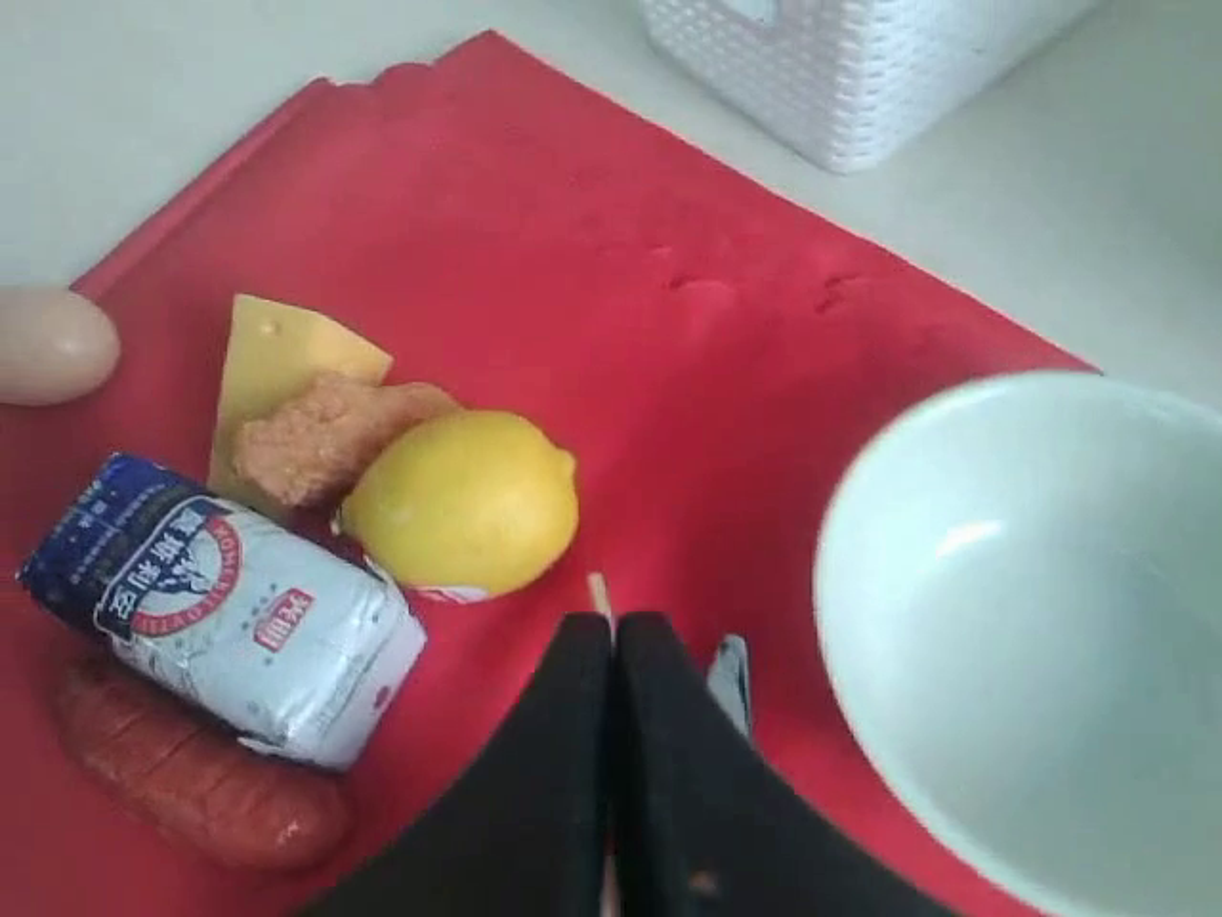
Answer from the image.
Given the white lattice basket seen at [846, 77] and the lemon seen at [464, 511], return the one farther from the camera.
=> the white lattice basket
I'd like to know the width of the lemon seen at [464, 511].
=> 5.5cm
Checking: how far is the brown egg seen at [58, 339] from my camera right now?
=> 31.6cm
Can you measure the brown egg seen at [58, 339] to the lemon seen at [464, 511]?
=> 16.7cm
